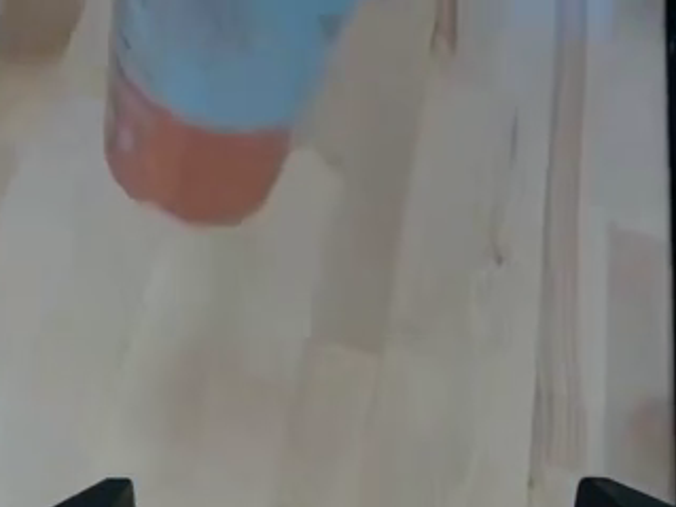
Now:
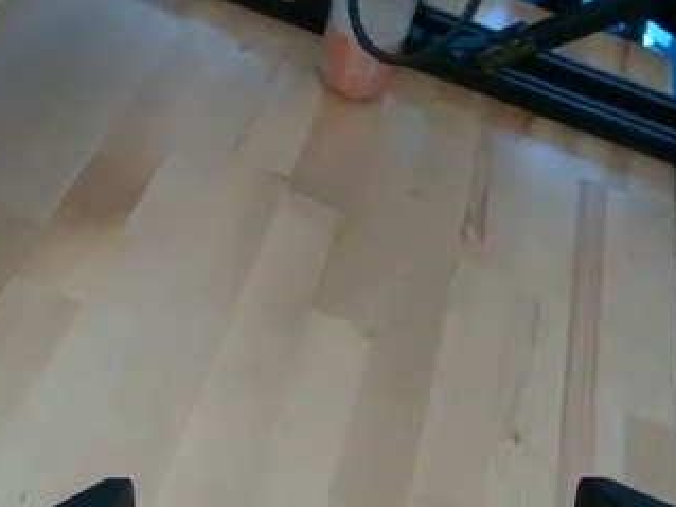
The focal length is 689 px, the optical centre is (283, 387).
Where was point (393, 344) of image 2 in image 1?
[363, 171]
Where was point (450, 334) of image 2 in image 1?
[423, 155]
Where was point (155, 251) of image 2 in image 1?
[97, 88]
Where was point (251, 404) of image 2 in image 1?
[217, 245]
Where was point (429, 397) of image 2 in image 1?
[404, 224]
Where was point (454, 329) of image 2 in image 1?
[427, 150]
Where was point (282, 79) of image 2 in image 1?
out of view
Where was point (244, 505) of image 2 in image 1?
[220, 349]
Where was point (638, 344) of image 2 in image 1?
[622, 152]
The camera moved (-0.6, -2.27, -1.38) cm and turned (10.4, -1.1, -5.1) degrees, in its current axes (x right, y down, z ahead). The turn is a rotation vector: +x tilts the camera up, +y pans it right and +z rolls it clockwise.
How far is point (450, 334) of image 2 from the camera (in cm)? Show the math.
Match in image 1: (423, 155)
Lens distortion: small
Without the rotation = (423, 155) rotated by (-10.4, 1.1, 5.1) degrees = (445, 300)
Parallax in y = 300 − 334 = -34 px
Pixels from centre = 300 − 387 = -87 px
Depth = (focal length × move down − pixels from centre × move ahead) / parallax = (689 × (-2.27) − (-87) × (-1.38)) / (-34) = (-1564.03 − 120.06) / (-34) = -1684.09 / (-34) = 49.5 cm
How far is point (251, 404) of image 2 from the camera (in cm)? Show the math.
Match in image 1: (217, 245)
Lens distortion: small
Without the rotation = (217, 245) rotated by (-10.4, 1.1, 5.1) degrees = (239, 367)
Parallax in y = 367 − 404 = -37 px
Pixels from centre = 367 − 387 = -20 px
Depth = (focal length × move down − pixels from centre × move ahead) / parallax = (689 × (-2.27) − (-20) × (-1.38)) / (-37) = (-1564.03 − 27.6) / (-37) = -1591.63 / (-37) = 43.0 cm
